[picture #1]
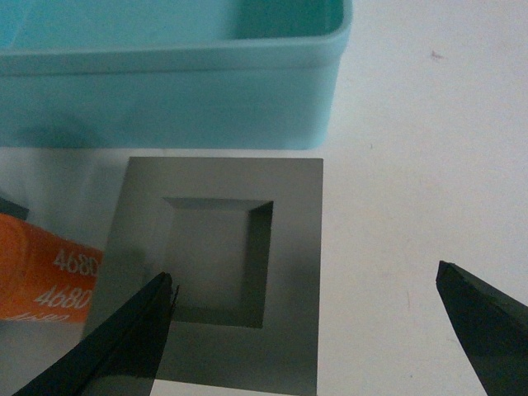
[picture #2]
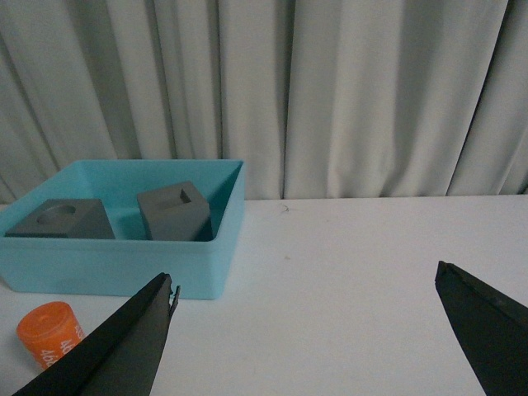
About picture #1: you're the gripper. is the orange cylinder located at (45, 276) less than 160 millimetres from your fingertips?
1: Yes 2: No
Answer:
1
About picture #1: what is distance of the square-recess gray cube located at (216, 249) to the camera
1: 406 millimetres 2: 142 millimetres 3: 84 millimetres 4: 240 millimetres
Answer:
2
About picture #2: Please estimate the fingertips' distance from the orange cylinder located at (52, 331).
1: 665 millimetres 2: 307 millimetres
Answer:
2
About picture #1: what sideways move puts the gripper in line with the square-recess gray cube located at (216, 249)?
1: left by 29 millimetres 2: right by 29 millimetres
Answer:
1
